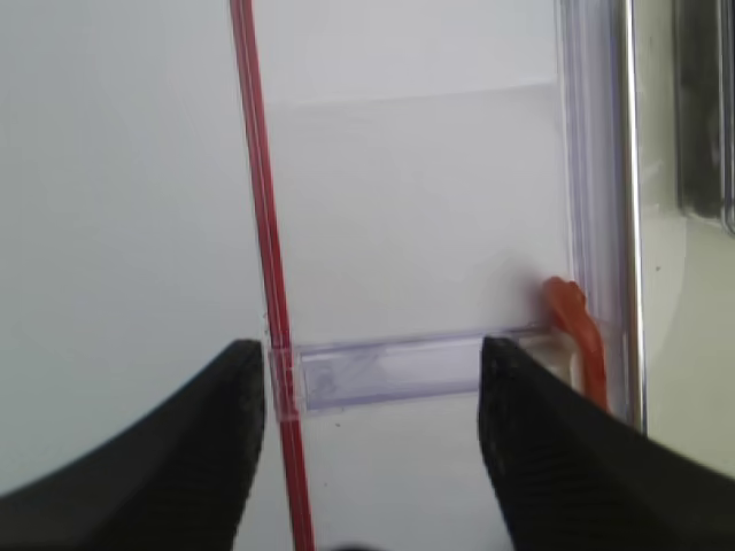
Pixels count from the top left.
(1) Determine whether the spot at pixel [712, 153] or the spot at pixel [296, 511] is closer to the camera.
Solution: the spot at pixel [712, 153]
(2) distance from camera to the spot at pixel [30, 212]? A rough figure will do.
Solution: 0.29m
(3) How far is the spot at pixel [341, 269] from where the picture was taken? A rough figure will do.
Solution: 0.30m
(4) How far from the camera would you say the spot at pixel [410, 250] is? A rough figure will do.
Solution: 0.30m
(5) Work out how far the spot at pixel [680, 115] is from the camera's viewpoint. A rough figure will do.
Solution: 0.29m
